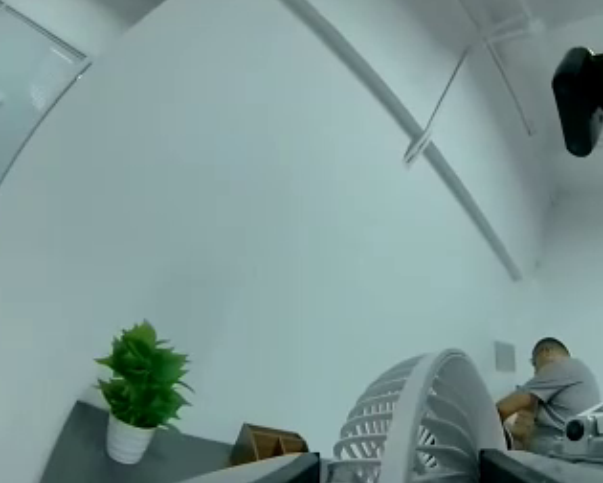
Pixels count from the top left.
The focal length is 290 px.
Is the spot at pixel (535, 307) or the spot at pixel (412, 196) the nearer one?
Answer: The spot at pixel (412, 196).
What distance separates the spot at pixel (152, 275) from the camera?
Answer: 79 cm.
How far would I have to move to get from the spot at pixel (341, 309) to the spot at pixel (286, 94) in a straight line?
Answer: 77 cm.
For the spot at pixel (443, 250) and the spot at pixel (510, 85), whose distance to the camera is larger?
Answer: The spot at pixel (510, 85).
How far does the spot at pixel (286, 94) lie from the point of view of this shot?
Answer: 100 cm.
